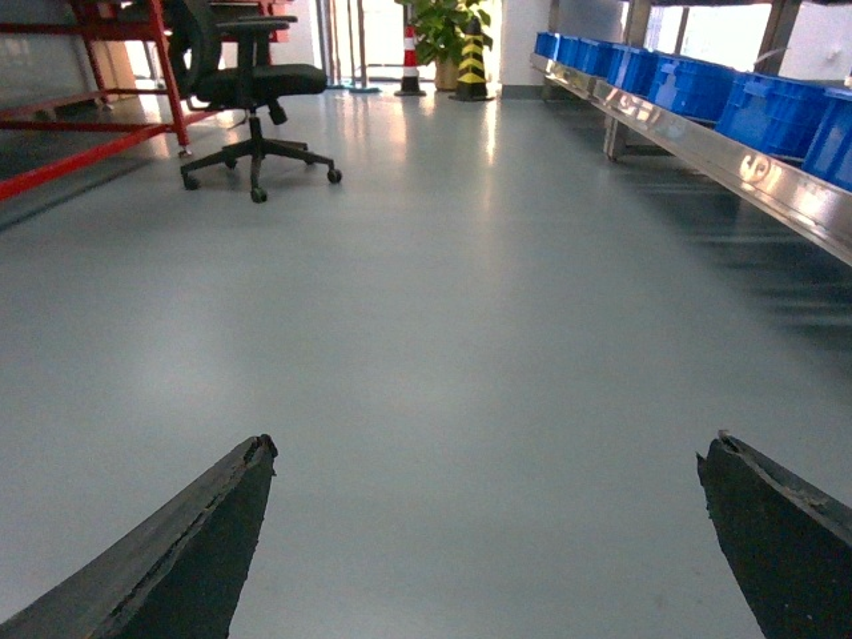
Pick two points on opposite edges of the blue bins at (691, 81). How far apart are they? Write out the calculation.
Actual span ≈ 17.8 cm
Endpoints: (680, 115), (699, 59)
Span in pixels = √((699 - 680)² + (115 - 59)²) = 59 px
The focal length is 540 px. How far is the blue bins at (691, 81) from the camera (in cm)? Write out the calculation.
Distance = focal length · actual span / span in pixels = 540 · 17.8 / 59 = 162.9 cm
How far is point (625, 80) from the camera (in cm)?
209.8
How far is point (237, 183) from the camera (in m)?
2.31
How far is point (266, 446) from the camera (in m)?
0.10
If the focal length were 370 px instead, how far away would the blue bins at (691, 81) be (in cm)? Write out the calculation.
Distance = focal length · actual span / span in pixels = 370 · 17.8 / 59 = 111.6 cm
